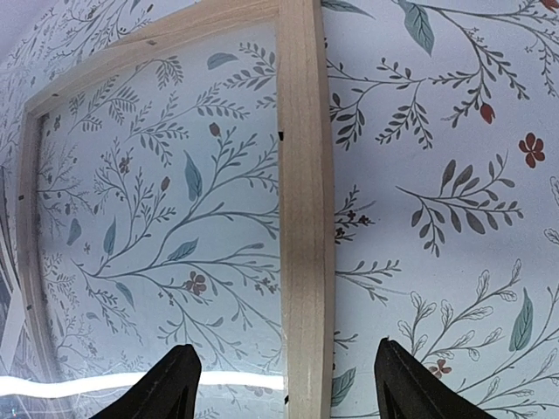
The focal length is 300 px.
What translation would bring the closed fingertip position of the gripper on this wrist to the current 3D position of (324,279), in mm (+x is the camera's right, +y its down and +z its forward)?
(17, -21, 33)

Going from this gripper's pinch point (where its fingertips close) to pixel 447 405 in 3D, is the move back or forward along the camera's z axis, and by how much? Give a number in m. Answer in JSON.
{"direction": "back", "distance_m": 0.042}

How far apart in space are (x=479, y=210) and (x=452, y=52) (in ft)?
0.277

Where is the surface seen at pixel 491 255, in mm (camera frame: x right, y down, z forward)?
(104, 23, 121)

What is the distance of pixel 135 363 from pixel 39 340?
0.161 meters

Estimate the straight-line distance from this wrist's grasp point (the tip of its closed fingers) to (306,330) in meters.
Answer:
0.036

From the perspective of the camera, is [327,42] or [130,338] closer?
[327,42]

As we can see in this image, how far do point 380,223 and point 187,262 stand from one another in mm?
118

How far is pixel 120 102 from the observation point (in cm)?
20.8

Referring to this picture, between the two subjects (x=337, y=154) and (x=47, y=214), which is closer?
(x=337, y=154)

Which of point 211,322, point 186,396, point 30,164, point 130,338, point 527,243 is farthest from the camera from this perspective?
point 30,164

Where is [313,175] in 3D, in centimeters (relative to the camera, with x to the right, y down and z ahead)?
(1.4, -1.4, 12.8)

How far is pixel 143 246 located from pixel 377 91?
180mm

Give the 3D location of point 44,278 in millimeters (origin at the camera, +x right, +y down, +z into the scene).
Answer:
(-268, 81, 258)

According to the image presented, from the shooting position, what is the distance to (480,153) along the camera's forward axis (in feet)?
0.404

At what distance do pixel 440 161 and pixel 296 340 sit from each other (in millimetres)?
110

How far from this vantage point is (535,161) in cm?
11.2

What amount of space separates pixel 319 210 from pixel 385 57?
9.2 cm

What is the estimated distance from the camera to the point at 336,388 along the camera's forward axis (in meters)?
0.147

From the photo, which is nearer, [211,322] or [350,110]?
[350,110]

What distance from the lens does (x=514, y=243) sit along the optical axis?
0.116 meters

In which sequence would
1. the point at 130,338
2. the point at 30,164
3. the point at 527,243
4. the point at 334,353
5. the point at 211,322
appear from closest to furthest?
the point at 527,243 → the point at 334,353 → the point at 211,322 → the point at 130,338 → the point at 30,164

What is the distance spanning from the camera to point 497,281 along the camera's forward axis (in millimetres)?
119

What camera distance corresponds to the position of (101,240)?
0.213 metres

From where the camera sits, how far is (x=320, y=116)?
12.7 centimetres

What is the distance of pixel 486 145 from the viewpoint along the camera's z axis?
12.2 centimetres

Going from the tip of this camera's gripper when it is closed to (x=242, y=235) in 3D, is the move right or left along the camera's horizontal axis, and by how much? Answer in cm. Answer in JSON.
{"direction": "left", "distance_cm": 2.3}
